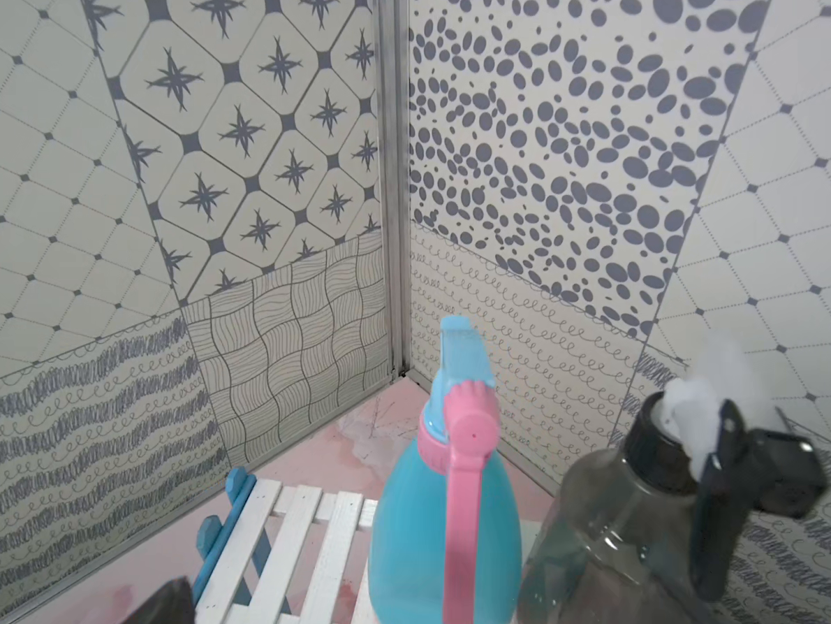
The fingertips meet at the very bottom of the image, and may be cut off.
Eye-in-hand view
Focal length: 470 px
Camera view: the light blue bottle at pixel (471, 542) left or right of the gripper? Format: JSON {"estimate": "right"}
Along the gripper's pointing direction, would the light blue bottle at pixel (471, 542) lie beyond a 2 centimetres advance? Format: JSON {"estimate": true}
